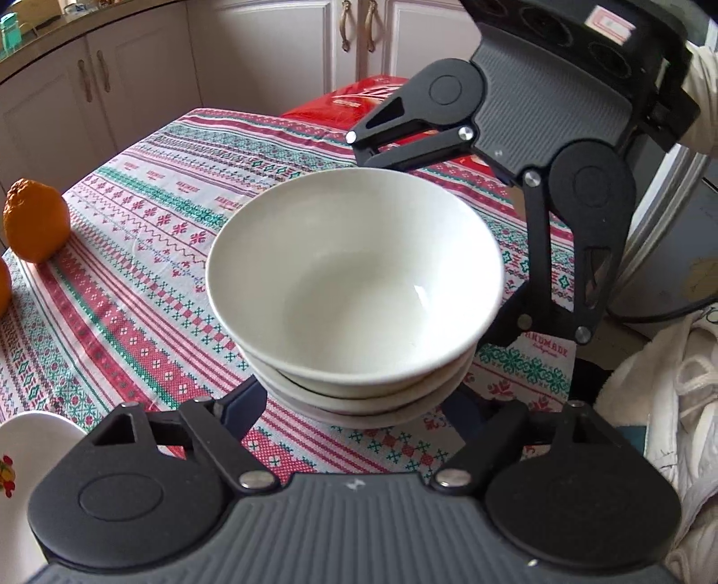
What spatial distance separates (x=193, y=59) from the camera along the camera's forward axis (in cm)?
83.4

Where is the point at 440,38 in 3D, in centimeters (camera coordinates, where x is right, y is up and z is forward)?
(19.0, 58.6, 55.7)

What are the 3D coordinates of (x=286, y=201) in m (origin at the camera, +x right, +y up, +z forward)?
(-0.032, 0.047, 0.149)

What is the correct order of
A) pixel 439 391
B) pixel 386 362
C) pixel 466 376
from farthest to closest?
pixel 466 376, pixel 386 362, pixel 439 391

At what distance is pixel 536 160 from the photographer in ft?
0.401

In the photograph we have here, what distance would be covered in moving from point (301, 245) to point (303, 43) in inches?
33.25

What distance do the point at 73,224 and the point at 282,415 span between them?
0.337m

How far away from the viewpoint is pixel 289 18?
2.063 ft

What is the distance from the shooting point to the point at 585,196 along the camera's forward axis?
4.40 inches

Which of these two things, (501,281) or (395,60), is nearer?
(501,281)

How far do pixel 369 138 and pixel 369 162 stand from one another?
0.015 metres

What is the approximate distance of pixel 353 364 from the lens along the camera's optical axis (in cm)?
14.2

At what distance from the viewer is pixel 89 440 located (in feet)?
0.203

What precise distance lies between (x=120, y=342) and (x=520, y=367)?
0.903 feet

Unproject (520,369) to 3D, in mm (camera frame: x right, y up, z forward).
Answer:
(105, -43, 193)

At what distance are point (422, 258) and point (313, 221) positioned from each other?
0.055 m

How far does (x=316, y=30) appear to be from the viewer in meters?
0.639

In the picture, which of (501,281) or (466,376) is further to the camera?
(466,376)

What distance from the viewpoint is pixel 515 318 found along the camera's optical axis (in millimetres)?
137

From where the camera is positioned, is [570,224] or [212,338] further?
[212,338]

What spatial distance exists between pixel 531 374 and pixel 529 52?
7.31 inches

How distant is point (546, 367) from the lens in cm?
19.2

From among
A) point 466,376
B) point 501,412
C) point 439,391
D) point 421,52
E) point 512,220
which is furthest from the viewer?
point 421,52
